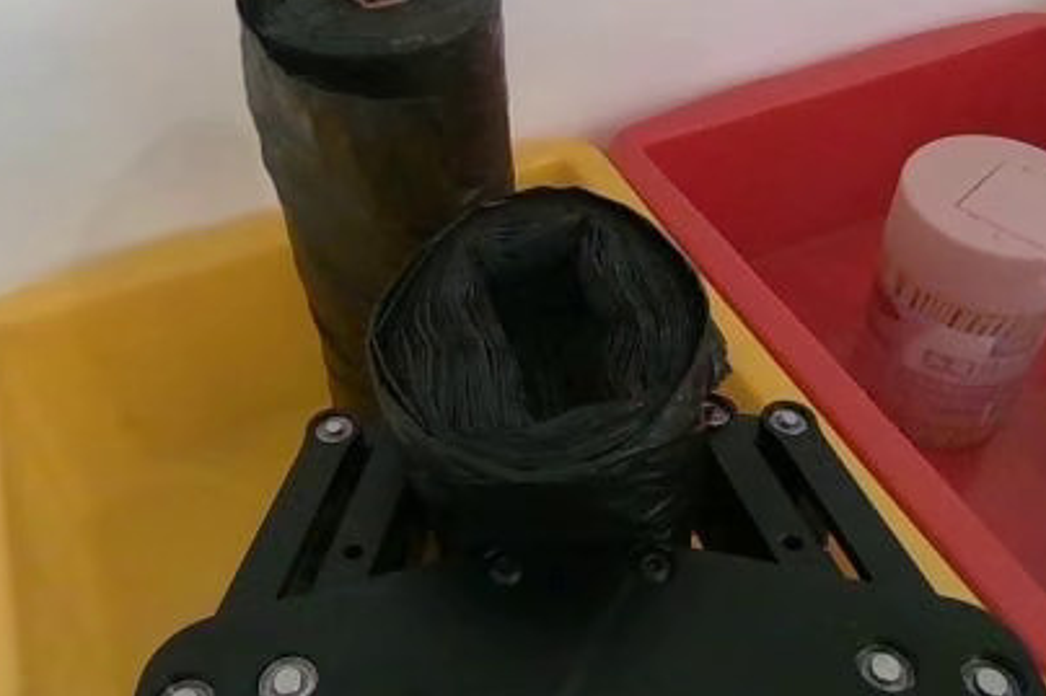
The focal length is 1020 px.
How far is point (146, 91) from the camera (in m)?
0.252
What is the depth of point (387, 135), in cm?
17.3
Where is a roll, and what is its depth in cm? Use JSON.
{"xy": [374, 21], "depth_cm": 17.9}
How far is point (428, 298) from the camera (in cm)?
13.9
